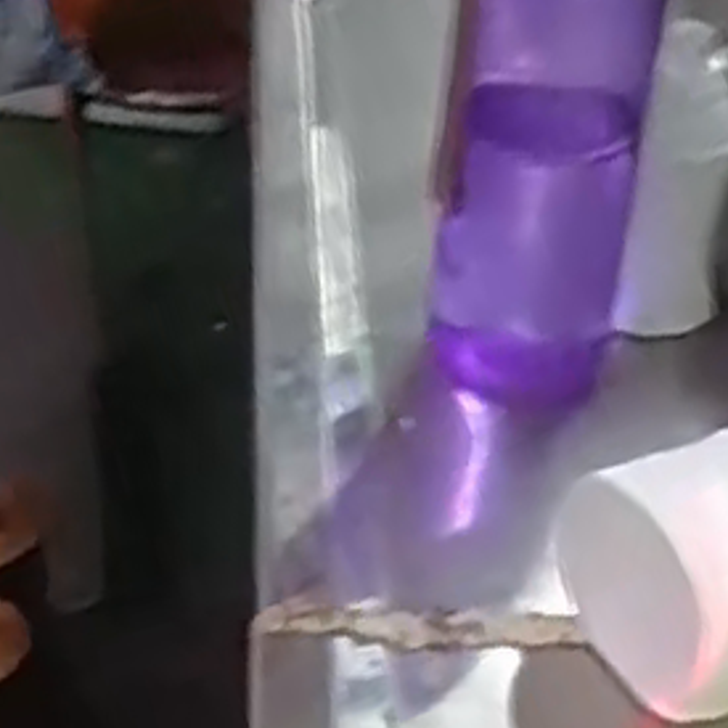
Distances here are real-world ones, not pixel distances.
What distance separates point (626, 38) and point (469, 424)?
154 mm

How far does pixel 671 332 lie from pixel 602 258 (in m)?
0.068

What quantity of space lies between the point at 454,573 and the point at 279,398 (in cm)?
10.9

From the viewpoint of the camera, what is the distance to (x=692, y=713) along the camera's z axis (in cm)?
45.9

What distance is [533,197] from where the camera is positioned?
54.7 cm

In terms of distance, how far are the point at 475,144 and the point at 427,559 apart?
6.91 inches

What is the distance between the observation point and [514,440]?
23.59 inches

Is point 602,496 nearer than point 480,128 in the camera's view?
Yes

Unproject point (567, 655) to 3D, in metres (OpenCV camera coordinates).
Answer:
(0.066, 0.094, 0.499)

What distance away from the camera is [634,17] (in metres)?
0.525

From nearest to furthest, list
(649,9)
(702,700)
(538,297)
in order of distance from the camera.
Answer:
1. (702,700)
2. (649,9)
3. (538,297)

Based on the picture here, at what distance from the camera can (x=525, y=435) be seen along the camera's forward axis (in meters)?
0.598

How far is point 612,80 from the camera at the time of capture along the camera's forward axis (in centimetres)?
55.1

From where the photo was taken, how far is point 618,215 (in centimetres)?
57.2

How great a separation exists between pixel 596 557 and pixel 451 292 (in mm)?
144

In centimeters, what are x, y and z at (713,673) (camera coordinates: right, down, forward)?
(10.3, 9.1, 45.4)

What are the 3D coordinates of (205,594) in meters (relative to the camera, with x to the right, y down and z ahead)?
(-0.124, 0.180, 1.221)

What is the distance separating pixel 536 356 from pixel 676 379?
7.4cm

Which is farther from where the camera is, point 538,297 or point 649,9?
point 538,297

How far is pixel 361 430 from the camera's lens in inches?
24.74

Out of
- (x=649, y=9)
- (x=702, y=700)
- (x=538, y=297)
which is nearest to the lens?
(x=702, y=700)

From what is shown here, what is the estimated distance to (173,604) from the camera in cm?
121.8
